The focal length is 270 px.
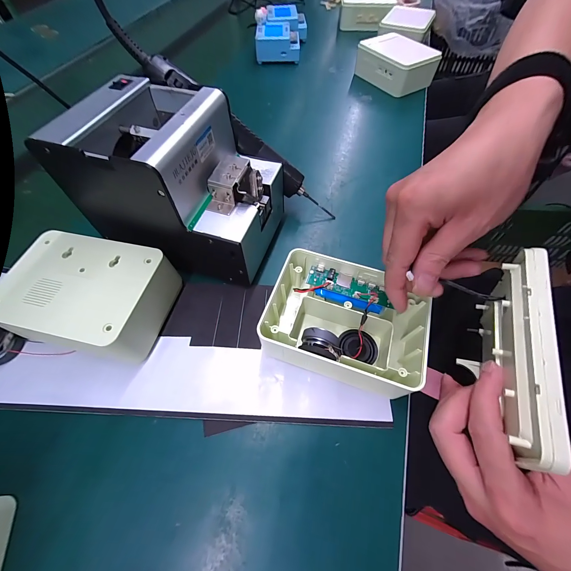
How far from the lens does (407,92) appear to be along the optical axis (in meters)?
0.545

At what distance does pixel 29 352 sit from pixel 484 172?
412 mm

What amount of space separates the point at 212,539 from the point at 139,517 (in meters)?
0.058

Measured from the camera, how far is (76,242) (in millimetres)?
275

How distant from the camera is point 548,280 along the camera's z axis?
0.565ft

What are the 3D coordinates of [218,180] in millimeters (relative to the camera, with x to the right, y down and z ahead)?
(-64, -99, 256)

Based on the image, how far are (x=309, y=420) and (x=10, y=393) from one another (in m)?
0.277

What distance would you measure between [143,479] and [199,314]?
0.481 feet

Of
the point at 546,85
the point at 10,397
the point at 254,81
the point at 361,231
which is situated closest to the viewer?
the point at 546,85

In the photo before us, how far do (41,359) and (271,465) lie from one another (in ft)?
0.798

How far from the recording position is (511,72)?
191mm

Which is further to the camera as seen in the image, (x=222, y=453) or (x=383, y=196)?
(x=383, y=196)

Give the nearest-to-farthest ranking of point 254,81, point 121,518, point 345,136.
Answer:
point 121,518, point 345,136, point 254,81

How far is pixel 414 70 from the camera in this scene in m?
0.515

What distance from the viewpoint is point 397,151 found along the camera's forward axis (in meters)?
0.463

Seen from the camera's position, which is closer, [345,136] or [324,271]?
[324,271]

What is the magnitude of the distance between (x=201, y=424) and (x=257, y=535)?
0.298 ft

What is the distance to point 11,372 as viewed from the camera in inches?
10.26

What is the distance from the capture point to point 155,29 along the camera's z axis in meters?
0.925

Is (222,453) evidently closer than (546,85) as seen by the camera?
No

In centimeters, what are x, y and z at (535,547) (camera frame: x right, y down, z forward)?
(14.3, 14.9, 15.5)

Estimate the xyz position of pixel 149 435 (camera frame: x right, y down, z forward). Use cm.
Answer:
(-11.7, 12.9, 23.5)

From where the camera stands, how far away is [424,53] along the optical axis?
54.6 cm
